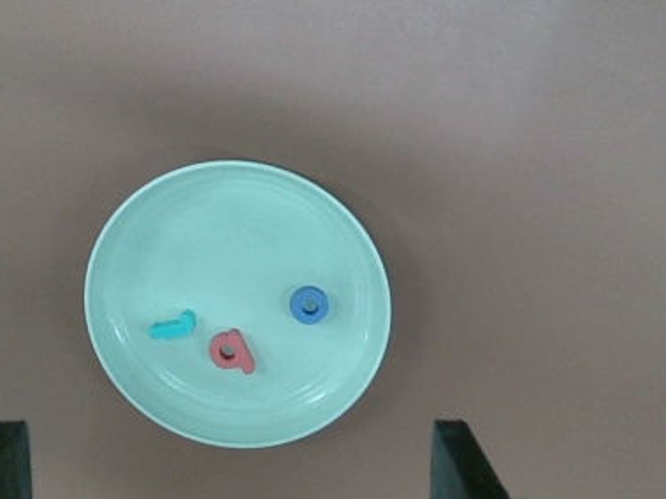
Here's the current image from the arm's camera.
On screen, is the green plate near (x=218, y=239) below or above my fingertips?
Above
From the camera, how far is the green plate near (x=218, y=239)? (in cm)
Approx. 45.2 centimetres
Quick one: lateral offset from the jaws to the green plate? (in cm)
Left by 2.8 centimetres
